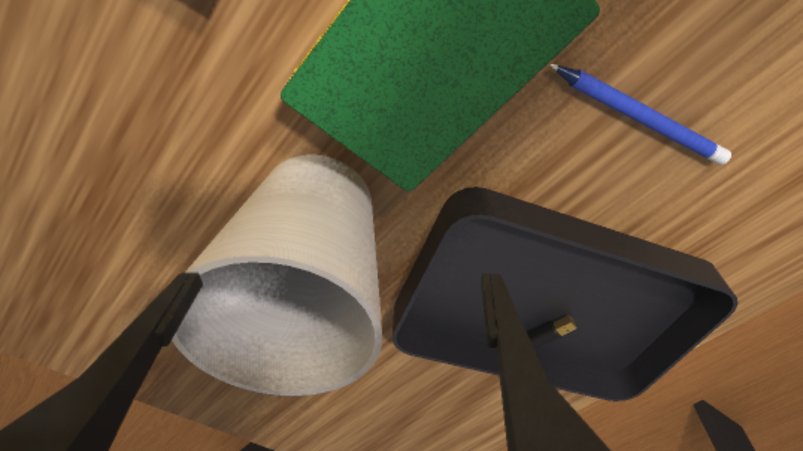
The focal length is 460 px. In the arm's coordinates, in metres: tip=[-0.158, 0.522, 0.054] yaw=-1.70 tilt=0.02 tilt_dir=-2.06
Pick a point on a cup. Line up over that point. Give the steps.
Cup: at (288, 305)
Where the gripper would land: (375, 108)
Gap right in the image ≈ -0.050 m
Gap up in the image ≈ -0.099 m
Image right, in the arm's axes = (cos(yaw), sin(yaw)) = (cos(-1.70), sin(-1.70)) = (-0.129, -0.992)
Image up, in the arm's axes = (-sin(yaw), cos(yaw)) = (0.992, -0.129)
Move = gap right · image right + gap up · image up = -0.050 · (-0.129, -0.992) + (-0.099) · (0.992, -0.129) = (-0.092, 0.062) m
Goal = tip + move = (-0.158, 0.522) + (-0.092, 0.062) = (-0.250, 0.584) m
Length of the move = √((-0.092)² + 0.062²) = 0.111 m
Lined up before moving (within 0.02 m)? 0.111 ≥ 0.02, so no
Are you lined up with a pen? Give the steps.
Pen: at (642, 114)
Where the gripper would land: (375, 108)
Gap right in the image ≈ 0.124 m
Gap up in the image ≈ -0.014 m
Image right, in the arm's axes = (cos(yaw), sin(yaw)) = (cos(-1.70), sin(-1.70)) = (-0.129, -0.992)
Image up, in the arm's axes = (-sin(yaw), cos(yaw)) = (0.992, -0.129)
Move = gap right · image right + gap up · image up = 0.124 · (-0.129, -0.992) + (-0.014) · (0.992, -0.129) = (-0.030, -0.121) m
Goal = tip + move = (-0.158, 0.522) + (-0.030, -0.121) = (-0.188, 0.401) m
Length of the move = √((-0.030)² + (-0.121)²) = 0.125 m
Lined up (within 0.02 m)? 0.125 ≥ 0.02, so no
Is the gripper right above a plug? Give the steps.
Plug: at (551, 332)
Where the gripper would land: (375, 108)
Gap right in the image ≈ 0.101 m
Gap up in the image ≈ -0.167 m
Image right, in the arm's axes = (cos(yaw), sin(yaw)) = (cos(-1.70), sin(-1.70)) = (-0.129, -0.992)
Image up, in the arm's axes = (-sin(yaw), cos(yaw)) = (0.992, -0.129)
Move = gap right · image right + gap up · image up = 0.101 · (-0.129, -0.992) + (-0.167) · (0.992, -0.129) = (-0.179, -0.079) m
Goal = tip + move = (-0.158, 0.522) + (-0.179, -0.079) = (-0.337, 0.443) m
Length of the move = √((-0.179)² + (-0.079)²) = 0.196 m
Lined up (within 0.02 m)? 0.196 ≥ 0.02, so no
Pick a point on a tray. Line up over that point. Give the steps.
Tray: at (555, 285)
Where the gripper would land: (375, 108)
Gap right in the image ≈ 0.102 m
Gap up in the image ≈ -0.134 m
Image right, in the arm's axes = (cos(yaw), sin(yaw)) = (cos(-1.70), sin(-1.70)) = (-0.129, -0.992)
Image up, in the arm's axes = (-sin(yaw), cos(yaw)) = (0.992, -0.129)
Move = gap right · image right + gap up · image up = 0.102 · (-0.129, -0.992) + (-0.134) · (0.992, -0.129) = (-0.146, -0.084) m
Goal = tip + move = (-0.158, 0.522) + (-0.146, -0.084) = (-0.304, 0.438) m
Length of the move = √((-0.146)² + (-0.084)²) = 0.168 m
Lined up before moving (within 0.02 m)? 0.168 ≥ 0.02, so no
